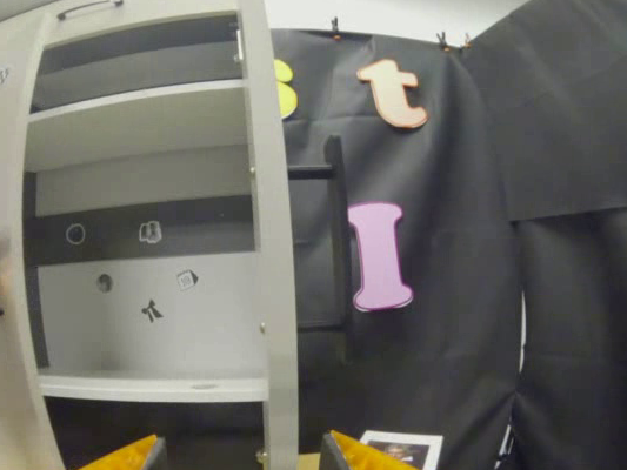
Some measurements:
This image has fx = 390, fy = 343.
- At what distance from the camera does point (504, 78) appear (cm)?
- roughly 99.3 cm
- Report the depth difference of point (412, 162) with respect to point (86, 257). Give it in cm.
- roughly 35.2 cm
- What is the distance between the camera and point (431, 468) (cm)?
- roughly 51.2 cm
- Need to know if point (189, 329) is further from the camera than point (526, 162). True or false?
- false
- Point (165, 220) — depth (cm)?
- roughly 70.8 cm
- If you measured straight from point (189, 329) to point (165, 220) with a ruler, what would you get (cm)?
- roughly 25.5 cm
